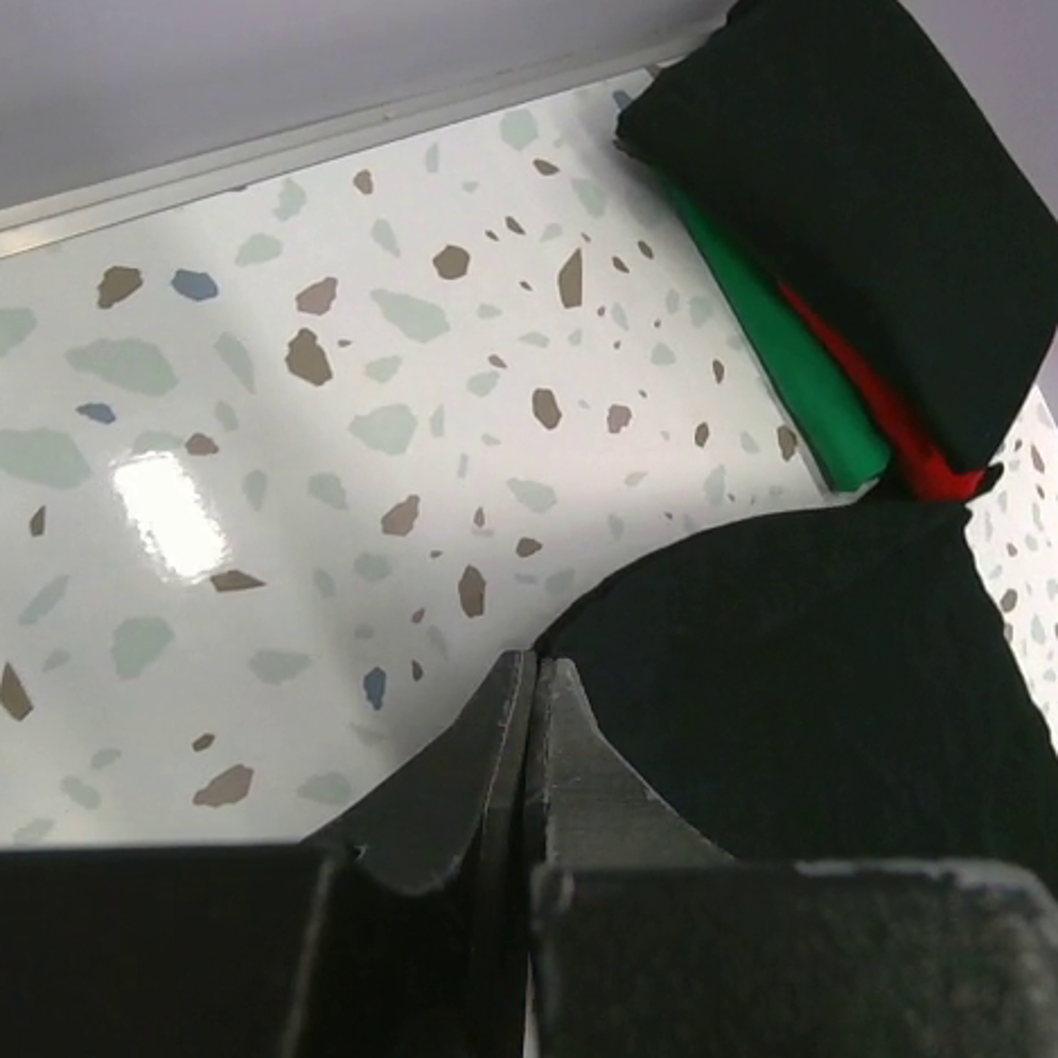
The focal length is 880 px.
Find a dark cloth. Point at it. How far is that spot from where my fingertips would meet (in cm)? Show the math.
Where the fingertips would meet: pixel (536, 673), depth: about 14.8 cm
Dark cloth: pixel (820, 125), depth: about 43.5 cm
Ahead = object depth - fingertip depth = 43.5 - 14.8 = 28.7 cm
Right of the fingertips: about 12.5 cm
Down from the fingertips: about -22.5 cm
Distance = sqrt(ahead^2 + right^2 + down^2) = sqrt(28.7^2 + 12.5^2 + (-22.5)^2) = 38.6 cm
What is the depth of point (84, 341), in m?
0.304
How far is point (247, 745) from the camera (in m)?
0.312
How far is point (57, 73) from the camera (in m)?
0.277
